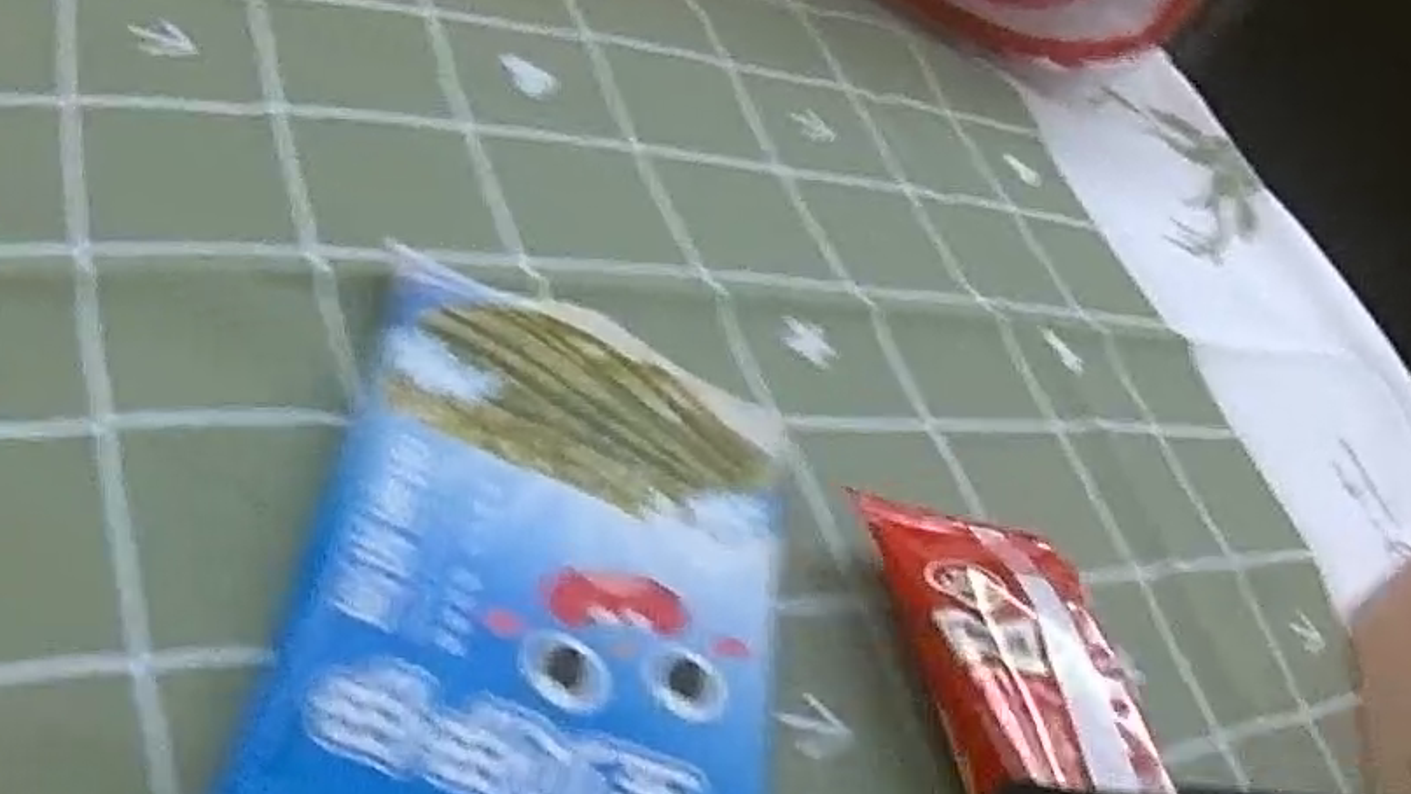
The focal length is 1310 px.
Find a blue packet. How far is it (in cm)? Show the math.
Location: (520, 658)
Opposite edges: (299, 576), (766, 716)
Size in pixels = sqrt((766 - 299)**2 + (716 - 576)**2) = 488 px
Actual size ~ 8.5 cm
Distance from the camera = focal length * actual size / size in pixels = 1310 * 8.5 / 488 = 22.8 cm
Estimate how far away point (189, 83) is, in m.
0.280
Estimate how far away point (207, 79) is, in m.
0.284
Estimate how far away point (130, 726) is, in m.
0.193
